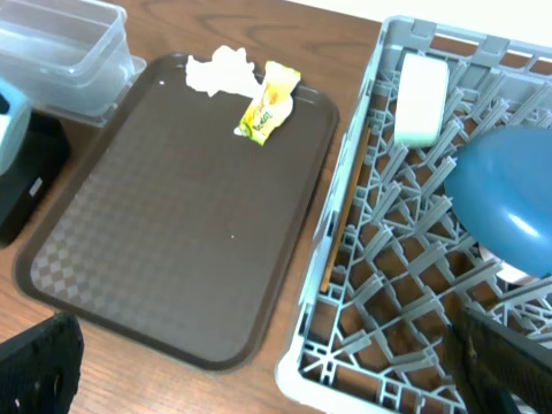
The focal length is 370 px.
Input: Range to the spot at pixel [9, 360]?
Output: I'd say 0.066 m.
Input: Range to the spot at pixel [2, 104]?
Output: I'd say 0.339 m.
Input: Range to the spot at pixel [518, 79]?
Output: I'd say 0.523 m.
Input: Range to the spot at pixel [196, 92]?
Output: I'd say 0.552 m.
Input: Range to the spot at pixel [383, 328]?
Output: I'd say 0.401 m.
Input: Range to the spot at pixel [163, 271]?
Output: I'd say 0.426 m.
